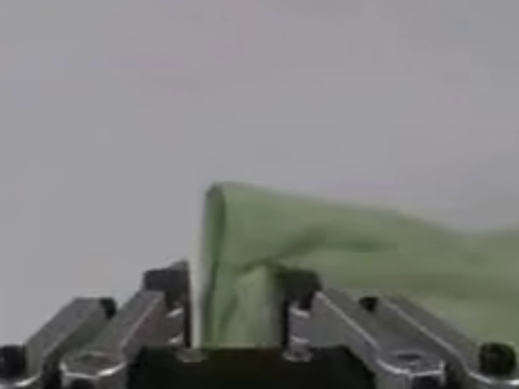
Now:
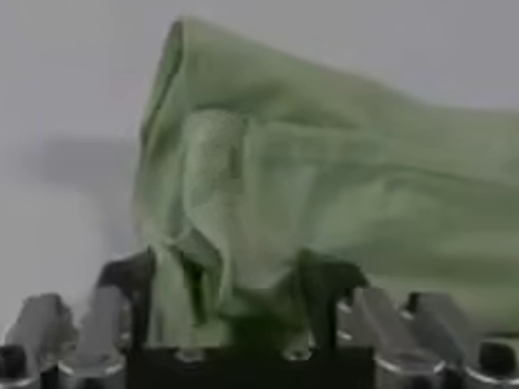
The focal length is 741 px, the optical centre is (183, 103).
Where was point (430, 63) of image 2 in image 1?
[442, 155]
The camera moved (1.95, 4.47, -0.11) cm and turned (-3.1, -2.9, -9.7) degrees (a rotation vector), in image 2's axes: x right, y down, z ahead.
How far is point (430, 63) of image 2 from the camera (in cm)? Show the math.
Match in image 1: (442, 155)
Lens distortion: small
Corrected for the turn = (442, 155) rotated by (3.1, 2.9, 9.7) degrees = (474, 162)
Disparity in y = 162 - 63 = 99 px
Pixels from centre = 162 - 103 = 59 px
Depth = (focal length · move down - pixels from centre · move ahead) / disparity = (741 · 4.47 - 59 · (-0.11)) / 99 = (3312.27 - (-6.49)) / 99 = 3318.76 / 99 = 33.5 cm
